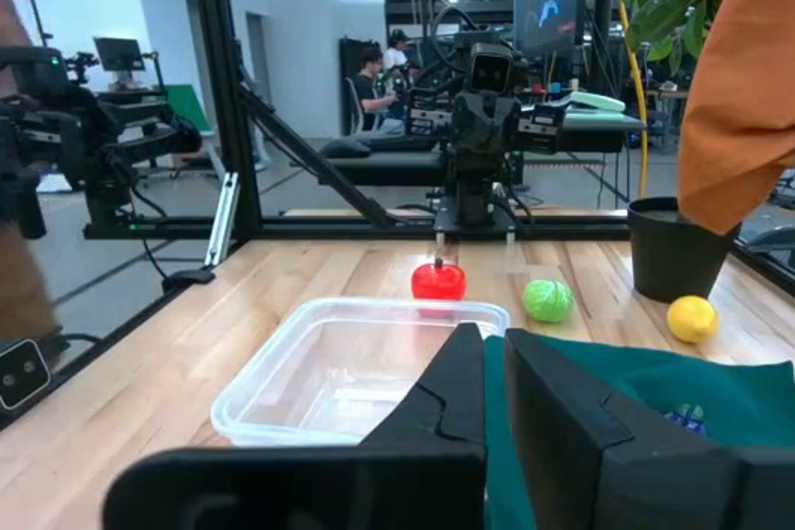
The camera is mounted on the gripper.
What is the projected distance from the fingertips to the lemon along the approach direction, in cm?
around 31.3 cm

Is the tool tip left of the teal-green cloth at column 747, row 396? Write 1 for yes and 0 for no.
1

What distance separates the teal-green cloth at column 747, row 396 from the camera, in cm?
around 37.8 cm

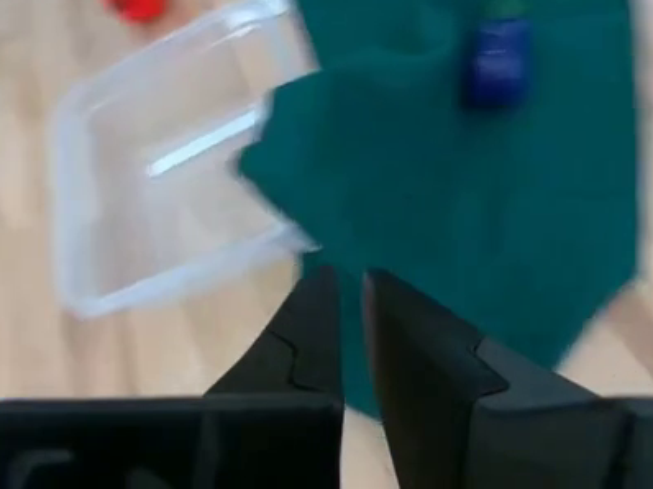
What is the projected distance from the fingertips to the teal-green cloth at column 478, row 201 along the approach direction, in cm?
around 18.3 cm

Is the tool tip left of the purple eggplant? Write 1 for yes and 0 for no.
1

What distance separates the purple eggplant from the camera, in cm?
around 29.4 cm

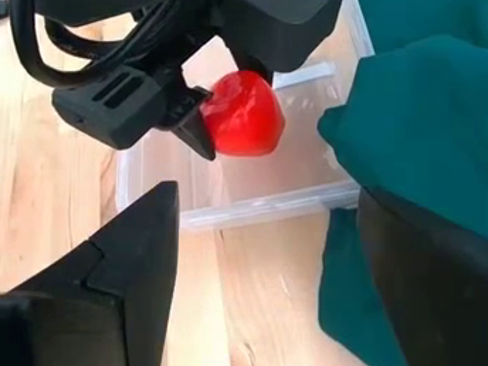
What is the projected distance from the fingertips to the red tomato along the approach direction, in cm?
around 17.8 cm

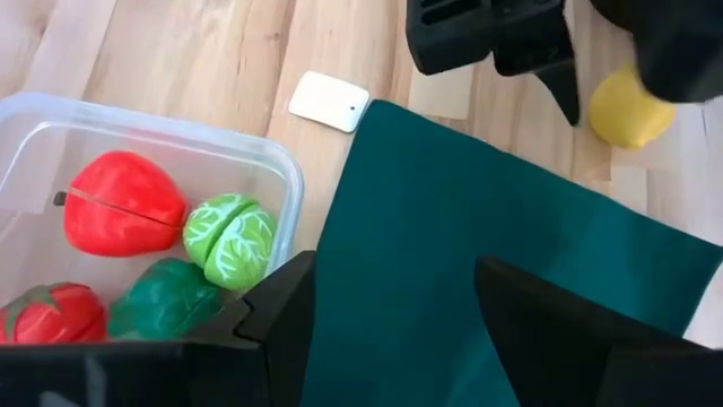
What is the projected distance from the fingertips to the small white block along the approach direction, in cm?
around 17.2 cm

